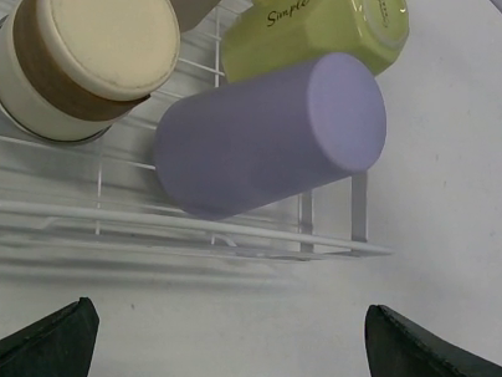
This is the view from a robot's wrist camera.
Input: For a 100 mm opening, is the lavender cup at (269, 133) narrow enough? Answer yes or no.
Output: yes
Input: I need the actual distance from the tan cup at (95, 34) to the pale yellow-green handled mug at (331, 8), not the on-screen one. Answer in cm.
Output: 14.5 cm
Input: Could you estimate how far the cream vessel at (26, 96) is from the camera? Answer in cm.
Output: 23.5 cm
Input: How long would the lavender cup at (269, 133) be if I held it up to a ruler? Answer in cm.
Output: 14.6 cm
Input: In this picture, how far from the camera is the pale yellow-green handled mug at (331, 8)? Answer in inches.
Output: 11.0 in
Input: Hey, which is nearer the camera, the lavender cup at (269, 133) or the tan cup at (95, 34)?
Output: the tan cup
